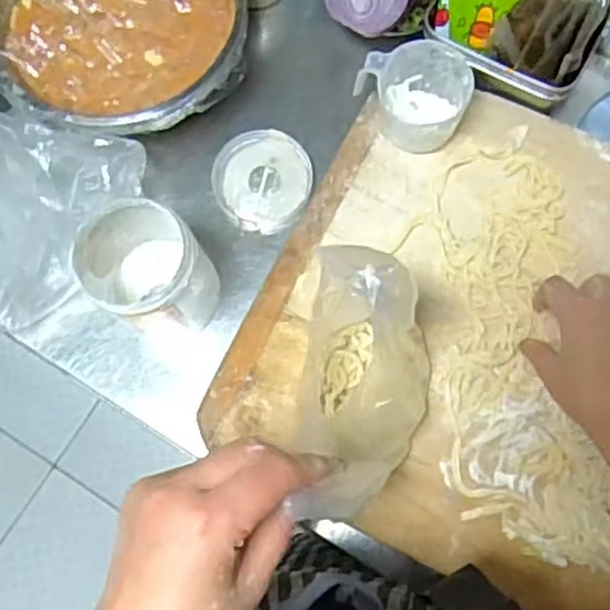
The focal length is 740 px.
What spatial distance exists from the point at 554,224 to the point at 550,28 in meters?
0.155

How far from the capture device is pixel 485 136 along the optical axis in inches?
23.86

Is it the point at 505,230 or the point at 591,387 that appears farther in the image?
the point at 505,230

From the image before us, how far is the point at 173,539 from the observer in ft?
1.036

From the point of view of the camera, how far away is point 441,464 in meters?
0.549

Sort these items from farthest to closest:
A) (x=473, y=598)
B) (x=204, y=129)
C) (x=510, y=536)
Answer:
(x=204, y=129) → (x=510, y=536) → (x=473, y=598)

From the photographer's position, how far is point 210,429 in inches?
22.27

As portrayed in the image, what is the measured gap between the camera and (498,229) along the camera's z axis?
586 millimetres

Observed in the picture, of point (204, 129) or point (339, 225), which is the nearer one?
point (339, 225)

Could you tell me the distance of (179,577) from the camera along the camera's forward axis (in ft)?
1.033

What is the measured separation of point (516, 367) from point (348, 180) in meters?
0.200

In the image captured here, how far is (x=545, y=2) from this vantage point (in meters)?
0.578

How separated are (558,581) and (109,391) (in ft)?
1.230

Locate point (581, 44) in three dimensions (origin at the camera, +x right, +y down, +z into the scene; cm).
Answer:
(20.9, -19.7, 55.3)

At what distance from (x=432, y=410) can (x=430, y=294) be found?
0.296 ft

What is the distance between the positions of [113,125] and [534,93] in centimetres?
34.4

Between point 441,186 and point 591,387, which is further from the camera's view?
point 441,186

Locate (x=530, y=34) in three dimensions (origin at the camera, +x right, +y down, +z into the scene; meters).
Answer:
(0.179, -0.215, 0.584)

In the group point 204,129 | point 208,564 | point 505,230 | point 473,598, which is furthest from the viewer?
point 204,129

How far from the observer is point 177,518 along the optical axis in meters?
0.317

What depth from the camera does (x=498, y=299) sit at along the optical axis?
22.42 inches

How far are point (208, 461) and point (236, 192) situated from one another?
344 mm

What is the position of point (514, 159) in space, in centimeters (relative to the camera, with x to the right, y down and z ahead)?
(17.0, -11.8, 59.6)
